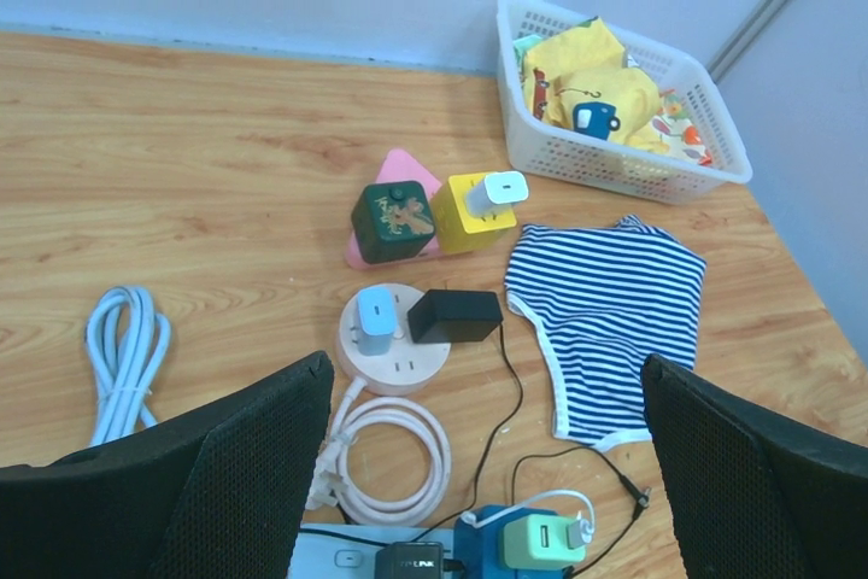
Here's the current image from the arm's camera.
<question>Which one's nearer to the gripper jaws — the black plug adapter at pixel <399, 555> or the black block at pixel <452, 316>?
a: the black plug adapter b: the black block</question>
<answer>a</answer>
<question>Measure the sideways offset of the round white power strip at pixel <396, 373> from the jaws.
a: 8 cm to the right b: 8 cm to the left</question>
<answer>b</answer>
<question>if the hand moves 6.1 cm straight ahead, does it still fall short of the round white power strip at pixel <396, 373>
a: Yes b: No</question>
<answer>a</answer>
